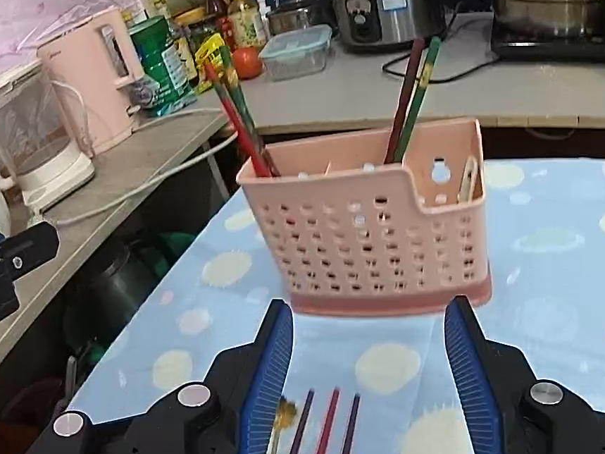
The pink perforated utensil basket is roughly 18 cm across.
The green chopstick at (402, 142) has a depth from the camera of 34 cm.
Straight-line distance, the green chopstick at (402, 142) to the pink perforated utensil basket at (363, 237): 8 cm.
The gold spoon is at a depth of 30 cm.
